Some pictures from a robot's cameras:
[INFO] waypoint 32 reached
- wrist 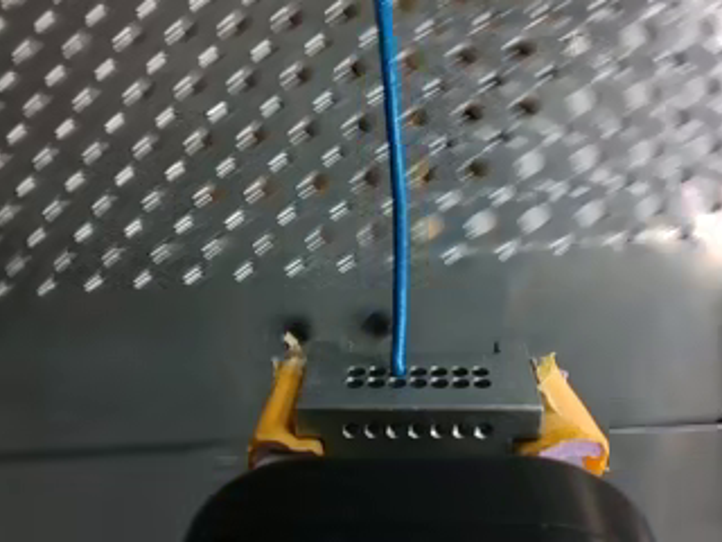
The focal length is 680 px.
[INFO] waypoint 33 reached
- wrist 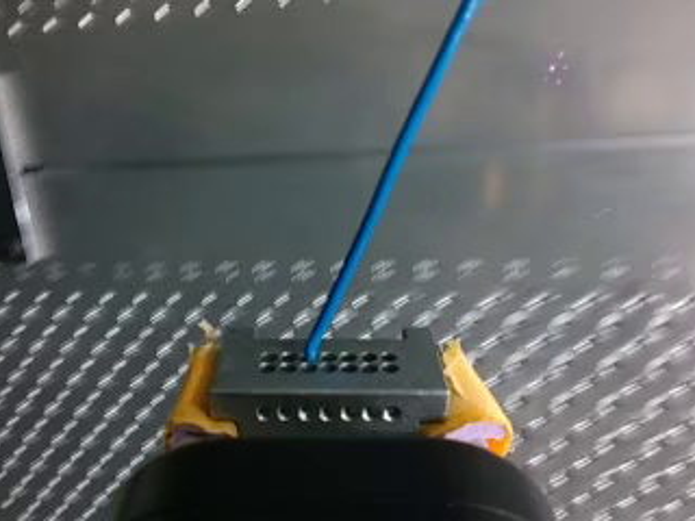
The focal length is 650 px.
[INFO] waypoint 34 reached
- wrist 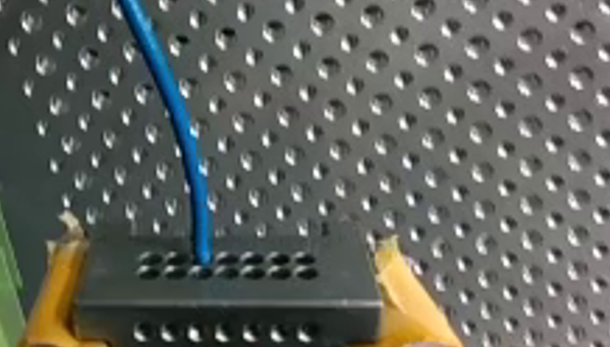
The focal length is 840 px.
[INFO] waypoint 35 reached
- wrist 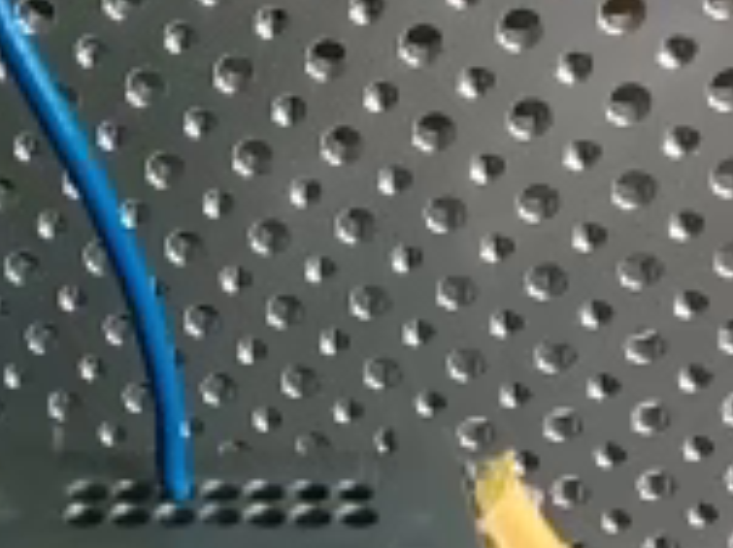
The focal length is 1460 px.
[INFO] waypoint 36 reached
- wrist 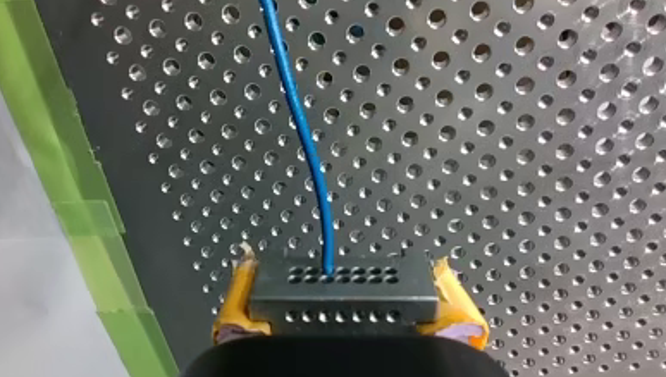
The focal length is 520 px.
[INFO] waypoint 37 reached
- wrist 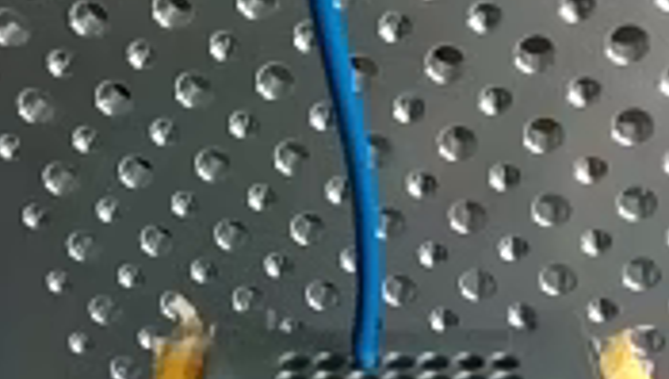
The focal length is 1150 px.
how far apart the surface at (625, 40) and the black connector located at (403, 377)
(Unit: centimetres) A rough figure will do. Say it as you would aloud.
Sixteen centimetres
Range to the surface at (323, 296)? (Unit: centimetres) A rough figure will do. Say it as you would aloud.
Thirty centimetres
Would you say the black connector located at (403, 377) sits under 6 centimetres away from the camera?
Nope
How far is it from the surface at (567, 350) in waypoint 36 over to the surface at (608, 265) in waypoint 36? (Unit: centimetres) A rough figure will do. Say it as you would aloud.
Seven centimetres
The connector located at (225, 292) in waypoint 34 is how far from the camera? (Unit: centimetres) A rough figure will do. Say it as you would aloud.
Eleven centimetres
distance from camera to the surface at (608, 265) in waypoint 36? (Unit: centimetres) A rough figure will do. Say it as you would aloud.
Thirty-two centimetres
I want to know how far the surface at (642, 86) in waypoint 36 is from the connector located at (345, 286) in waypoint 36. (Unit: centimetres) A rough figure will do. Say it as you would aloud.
Twenty-two centimetres
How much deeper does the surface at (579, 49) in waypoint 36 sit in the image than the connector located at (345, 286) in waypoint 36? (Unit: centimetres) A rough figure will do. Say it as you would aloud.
Fourteen centimetres
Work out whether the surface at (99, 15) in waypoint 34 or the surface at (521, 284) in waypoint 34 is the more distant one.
The surface at (521, 284) in waypoint 34
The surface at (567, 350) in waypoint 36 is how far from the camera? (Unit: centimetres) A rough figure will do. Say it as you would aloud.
Thirty-five centimetres
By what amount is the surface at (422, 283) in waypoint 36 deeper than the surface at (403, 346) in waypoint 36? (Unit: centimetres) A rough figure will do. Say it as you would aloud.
Four centimetres
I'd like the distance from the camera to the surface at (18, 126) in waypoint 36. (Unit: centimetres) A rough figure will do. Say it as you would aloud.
Thirty-one centimetres
